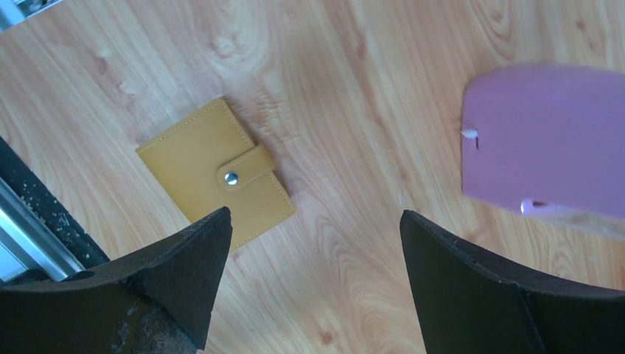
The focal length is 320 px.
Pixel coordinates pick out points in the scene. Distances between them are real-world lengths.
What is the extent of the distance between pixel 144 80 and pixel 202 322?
0.607ft

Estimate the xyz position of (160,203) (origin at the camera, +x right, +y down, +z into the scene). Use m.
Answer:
(-0.126, 0.019, 0.253)

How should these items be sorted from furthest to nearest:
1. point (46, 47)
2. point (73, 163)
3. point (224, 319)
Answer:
point (224, 319)
point (73, 163)
point (46, 47)

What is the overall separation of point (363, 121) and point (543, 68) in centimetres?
13.3

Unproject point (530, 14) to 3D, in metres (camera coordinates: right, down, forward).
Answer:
(0.172, -0.135, 0.256)

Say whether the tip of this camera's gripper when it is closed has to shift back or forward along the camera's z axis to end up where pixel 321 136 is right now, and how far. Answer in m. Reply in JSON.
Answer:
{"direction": "forward", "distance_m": 0.109}

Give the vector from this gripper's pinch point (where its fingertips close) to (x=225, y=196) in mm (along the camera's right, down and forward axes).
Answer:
(-69, -5, 92)

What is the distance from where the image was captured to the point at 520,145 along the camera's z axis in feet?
0.72

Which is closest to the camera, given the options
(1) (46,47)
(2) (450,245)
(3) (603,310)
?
(3) (603,310)

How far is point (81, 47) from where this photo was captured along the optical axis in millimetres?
213

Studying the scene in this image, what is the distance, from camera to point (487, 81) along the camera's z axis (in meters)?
0.25

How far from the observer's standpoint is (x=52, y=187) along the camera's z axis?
0.776 feet

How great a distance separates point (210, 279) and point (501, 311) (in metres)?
0.10

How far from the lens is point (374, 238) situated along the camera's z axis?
0.29 metres

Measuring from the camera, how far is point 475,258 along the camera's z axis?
91 mm

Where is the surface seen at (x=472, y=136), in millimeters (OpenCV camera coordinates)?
(124, -35, 256)

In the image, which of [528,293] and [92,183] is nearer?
[528,293]

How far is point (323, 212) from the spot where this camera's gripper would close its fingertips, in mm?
130

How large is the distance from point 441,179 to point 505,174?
0.188 ft

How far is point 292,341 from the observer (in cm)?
31.5

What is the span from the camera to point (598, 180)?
0.18m

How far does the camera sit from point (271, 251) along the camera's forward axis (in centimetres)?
28.2

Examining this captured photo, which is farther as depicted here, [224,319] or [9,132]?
[224,319]

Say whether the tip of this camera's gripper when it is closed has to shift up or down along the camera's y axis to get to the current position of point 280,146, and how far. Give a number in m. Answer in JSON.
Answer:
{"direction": "up", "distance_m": 0.045}

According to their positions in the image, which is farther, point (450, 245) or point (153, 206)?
point (153, 206)

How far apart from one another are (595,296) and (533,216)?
0.686ft

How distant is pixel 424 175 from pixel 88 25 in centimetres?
27.7
